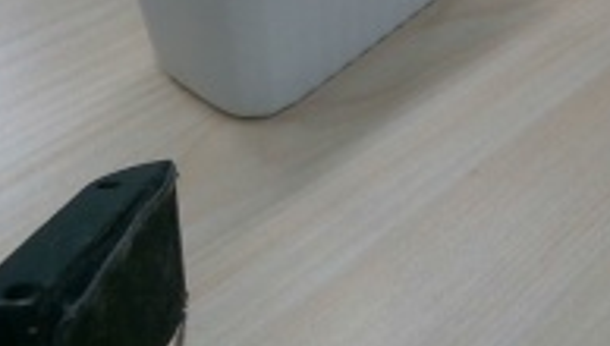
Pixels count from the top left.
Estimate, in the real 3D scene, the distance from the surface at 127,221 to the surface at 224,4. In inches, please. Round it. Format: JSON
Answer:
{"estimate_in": 6}
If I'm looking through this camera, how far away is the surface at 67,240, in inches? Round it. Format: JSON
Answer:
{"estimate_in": 3}
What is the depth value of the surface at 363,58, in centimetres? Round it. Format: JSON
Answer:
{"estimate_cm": 29}
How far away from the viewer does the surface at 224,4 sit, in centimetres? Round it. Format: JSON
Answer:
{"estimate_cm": 23}
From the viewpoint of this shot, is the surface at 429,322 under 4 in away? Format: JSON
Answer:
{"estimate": false}
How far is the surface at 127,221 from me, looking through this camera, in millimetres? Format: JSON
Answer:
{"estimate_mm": 86}
